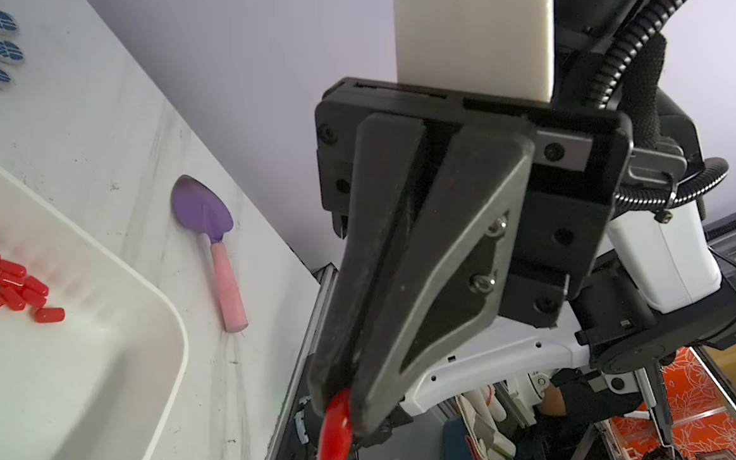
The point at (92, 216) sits 16.5 inches from the camera.
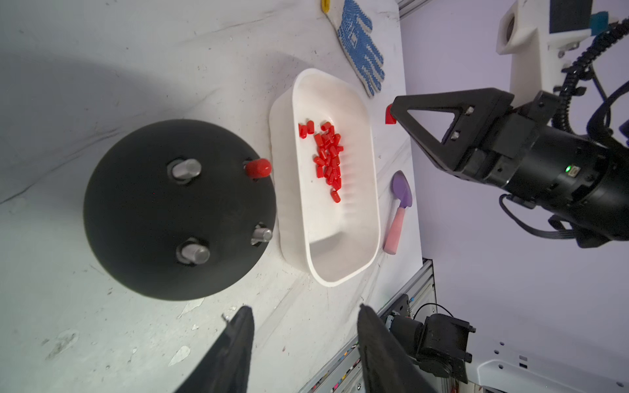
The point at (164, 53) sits 8.3 inches from the camera.
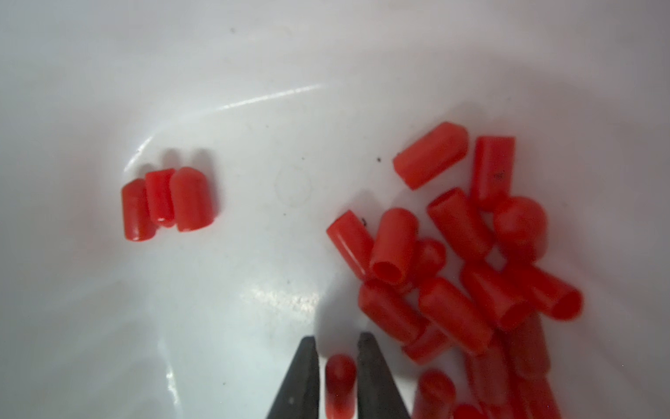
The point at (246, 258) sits 4.1 inches from the camera.
